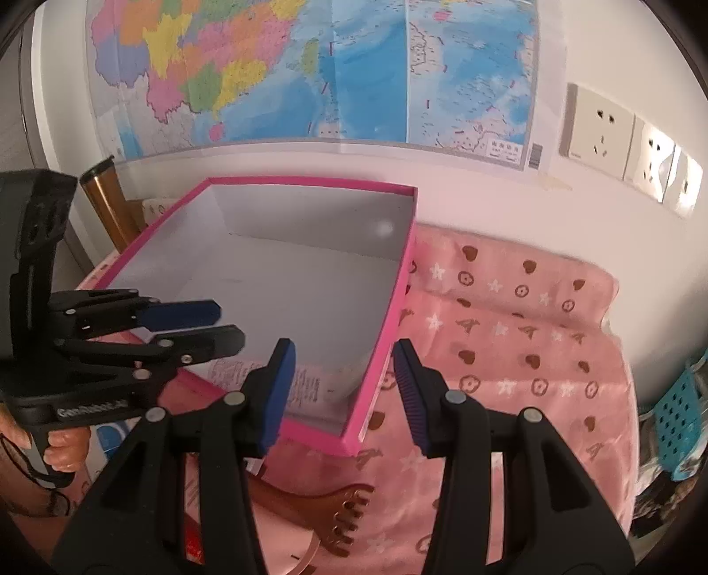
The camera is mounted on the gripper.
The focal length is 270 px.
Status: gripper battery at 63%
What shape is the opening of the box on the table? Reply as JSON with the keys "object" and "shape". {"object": "box", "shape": "rectangular"}
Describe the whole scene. An open, empty-looking box sits on a table covered with a patterned cloth, with a brown claw-like item in front of it. A colourful map hangs on the white wall behind, next to a row of power sockets. Black gripper jaws reach in from the bottom, and another gripper held by a hand is at the left.
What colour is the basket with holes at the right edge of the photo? Light blue or teal
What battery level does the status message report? The gripper battery is at 63%.
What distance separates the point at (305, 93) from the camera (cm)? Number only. 25.8
